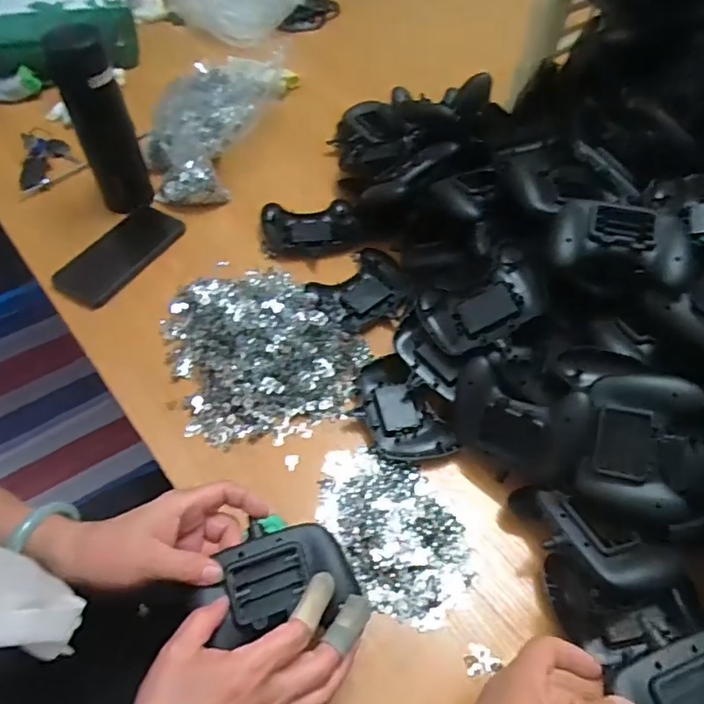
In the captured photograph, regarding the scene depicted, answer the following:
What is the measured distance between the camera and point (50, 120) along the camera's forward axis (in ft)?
3.019

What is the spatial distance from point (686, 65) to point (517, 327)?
1.037 ft

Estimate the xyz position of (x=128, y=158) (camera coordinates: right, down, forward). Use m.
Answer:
(-0.298, -0.258, 0.731)

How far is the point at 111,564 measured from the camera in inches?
15.82

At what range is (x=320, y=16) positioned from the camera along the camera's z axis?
3.609ft

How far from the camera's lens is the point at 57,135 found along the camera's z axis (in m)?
0.885

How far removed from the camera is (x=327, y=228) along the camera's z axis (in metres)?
0.732

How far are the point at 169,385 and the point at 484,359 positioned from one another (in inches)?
13.51

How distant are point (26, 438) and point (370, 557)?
1.622 meters

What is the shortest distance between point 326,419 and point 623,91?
496 mm

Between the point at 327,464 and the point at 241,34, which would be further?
the point at 241,34

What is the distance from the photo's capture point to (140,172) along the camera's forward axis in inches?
29.82

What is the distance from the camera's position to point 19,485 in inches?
61.98

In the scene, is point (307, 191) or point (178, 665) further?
point (307, 191)

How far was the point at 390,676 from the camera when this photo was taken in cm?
44.9

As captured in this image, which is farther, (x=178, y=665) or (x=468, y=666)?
(x=468, y=666)

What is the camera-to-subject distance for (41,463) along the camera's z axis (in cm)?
162.7

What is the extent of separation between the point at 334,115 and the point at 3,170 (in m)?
0.507

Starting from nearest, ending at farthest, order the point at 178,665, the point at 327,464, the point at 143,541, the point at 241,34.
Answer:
the point at 178,665 < the point at 143,541 < the point at 327,464 < the point at 241,34

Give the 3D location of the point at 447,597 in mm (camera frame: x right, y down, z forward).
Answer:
(82, 213, 476)

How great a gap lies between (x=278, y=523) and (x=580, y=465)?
26.8cm

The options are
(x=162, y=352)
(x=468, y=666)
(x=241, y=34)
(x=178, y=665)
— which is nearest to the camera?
(x=178, y=665)

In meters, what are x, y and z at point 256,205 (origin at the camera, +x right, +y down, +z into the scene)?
(-0.139, -0.213, 0.796)
